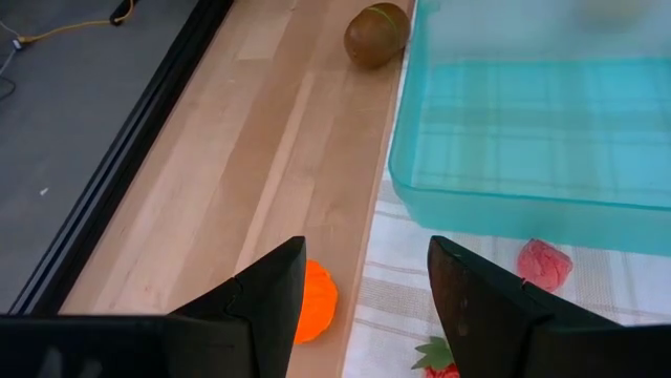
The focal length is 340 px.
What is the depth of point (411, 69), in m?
0.246
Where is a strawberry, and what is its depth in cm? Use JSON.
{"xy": [436, 362], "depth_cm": 19.3}
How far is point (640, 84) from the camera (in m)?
0.258
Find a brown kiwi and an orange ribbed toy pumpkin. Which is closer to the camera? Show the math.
Brown kiwi: pixel (379, 29), depth ~ 30.1 cm
Orange ribbed toy pumpkin: pixel (320, 293), depth ~ 20.7 cm
Compare the depths: 20.7 < 30.1
Answer: orange ribbed toy pumpkin
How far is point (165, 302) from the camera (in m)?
0.257
